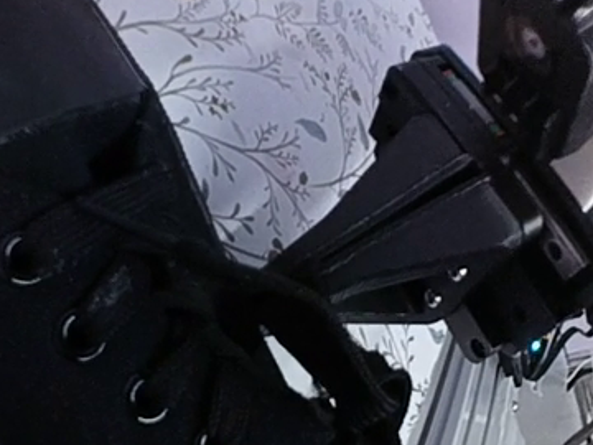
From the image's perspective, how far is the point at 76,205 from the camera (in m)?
0.093

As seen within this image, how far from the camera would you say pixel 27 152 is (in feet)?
0.290

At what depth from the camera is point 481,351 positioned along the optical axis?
0.191 m

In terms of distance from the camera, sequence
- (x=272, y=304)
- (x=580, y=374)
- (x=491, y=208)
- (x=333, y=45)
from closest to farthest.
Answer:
1. (x=272, y=304)
2. (x=491, y=208)
3. (x=333, y=45)
4. (x=580, y=374)

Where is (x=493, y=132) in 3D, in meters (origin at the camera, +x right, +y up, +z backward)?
(0.061, 0.028, -0.167)

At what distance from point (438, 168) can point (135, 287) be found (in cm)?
9.7

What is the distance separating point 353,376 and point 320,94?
0.715 feet

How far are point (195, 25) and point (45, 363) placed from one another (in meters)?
0.172

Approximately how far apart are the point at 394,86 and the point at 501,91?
41 mm

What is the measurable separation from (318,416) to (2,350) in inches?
2.33

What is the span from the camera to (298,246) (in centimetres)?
15.7

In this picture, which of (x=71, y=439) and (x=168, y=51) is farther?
(x=168, y=51)

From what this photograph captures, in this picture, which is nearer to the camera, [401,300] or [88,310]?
[88,310]

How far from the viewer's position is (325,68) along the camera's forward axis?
0.313 m

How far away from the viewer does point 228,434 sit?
0.095 m

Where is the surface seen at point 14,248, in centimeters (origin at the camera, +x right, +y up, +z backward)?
(-4.5, -0.4, -8.2)

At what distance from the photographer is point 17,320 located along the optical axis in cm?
8.1

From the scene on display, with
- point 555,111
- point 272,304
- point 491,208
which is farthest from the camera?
point 491,208

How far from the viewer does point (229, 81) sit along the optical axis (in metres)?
0.228

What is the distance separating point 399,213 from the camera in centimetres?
15.8

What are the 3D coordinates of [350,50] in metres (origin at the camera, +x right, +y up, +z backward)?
(0.035, 0.112, -0.354)

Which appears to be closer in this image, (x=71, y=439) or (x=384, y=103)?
(x=71, y=439)
